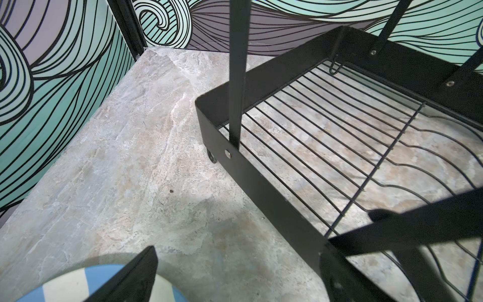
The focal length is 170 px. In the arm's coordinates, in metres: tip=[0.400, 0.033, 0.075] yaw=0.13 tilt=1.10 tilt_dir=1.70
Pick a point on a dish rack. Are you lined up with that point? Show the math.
Dish rack: pixel (343, 132)
Going straight down, the gripper lands at: (238, 263)
Gap right in the image ~ 0.137 m
Gap up in the image ~ 0.135 m
Image right, in the arm's axes = (cos(yaw), sin(yaw)) = (cos(0.13), sin(0.13)) = (0.992, 0.130)
Image up, in the arm's axes = (-sin(yaw), cos(yaw)) = (-0.130, 0.992)
Move = gap right * image right + gap up * image up = 0.137 * (0.992, 0.130) + 0.135 * (-0.130, 0.992) = (0.118, 0.152) m
Target = tip + move = (0.400, 0.033) + (0.118, 0.152) = (0.518, 0.185) m
Length of the move = sqrt(0.118**2 + 0.152**2) = 0.192 m
Lined up (within 0.02 m)? 0.192 >= 0.02, so no
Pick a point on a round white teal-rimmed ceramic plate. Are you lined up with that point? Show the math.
Round white teal-rimmed ceramic plate: pixel (71, 287)
Going straight down, the gripper lands at: (238, 263)
Gap right in the image ~ -0.131 m
Gap up in the image ~ -0.016 m
Image right, in the arm's axes = (cos(yaw), sin(yaw)) = (cos(0.13), sin(0.13)) = (0.992, 0.130)
Image up, in the arm's axes = (-sin(yaw), cos(yaw)) = (-0.130, 0.992)
Move = gap right * image right + gap up * image up = -0.131 * (0.992, 0.130) + (-0.016) * (-0.130, 0.992) = (-0.128, -0.033) m
Target = tip + move = (0.400, 0.033) + (-0.128, -0.033) = (0.272, 0.000) m
Length of the move = sqrt((-0.128)**2 + (-0.033)**2) = 0.132 m
Lined up (within 0.02 m)? 0.132 >= 0.02, so no
